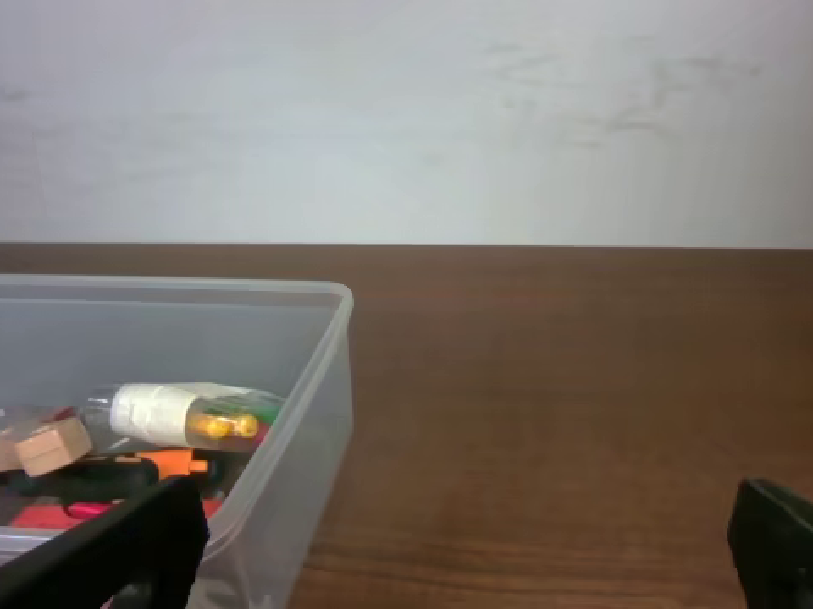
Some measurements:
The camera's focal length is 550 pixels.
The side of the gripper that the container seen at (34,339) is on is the left.
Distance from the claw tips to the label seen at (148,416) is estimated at 265 mm.
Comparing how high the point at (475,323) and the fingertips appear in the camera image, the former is higher.
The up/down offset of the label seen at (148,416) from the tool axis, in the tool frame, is 109 mm down.
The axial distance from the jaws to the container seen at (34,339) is 247 mm.
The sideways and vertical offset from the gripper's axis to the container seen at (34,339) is 286 mm left and 102 mm down.
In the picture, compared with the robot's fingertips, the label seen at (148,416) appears higher.
